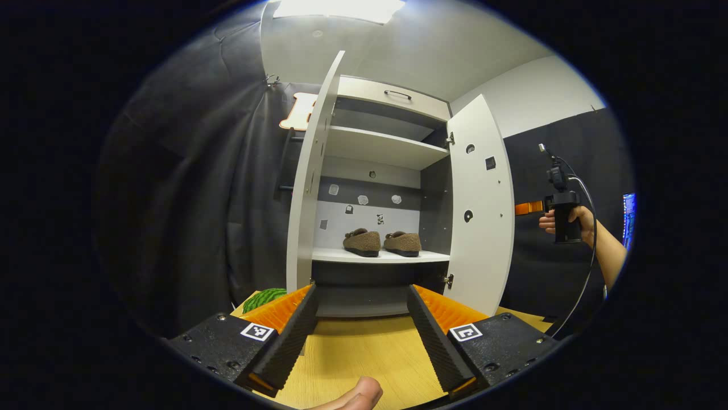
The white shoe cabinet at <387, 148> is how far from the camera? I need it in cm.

66.3

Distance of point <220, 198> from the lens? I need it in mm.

571

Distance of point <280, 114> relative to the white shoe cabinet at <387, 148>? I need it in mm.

645

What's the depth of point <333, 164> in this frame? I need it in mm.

754

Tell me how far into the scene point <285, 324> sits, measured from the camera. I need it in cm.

7.7

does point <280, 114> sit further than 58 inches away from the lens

no

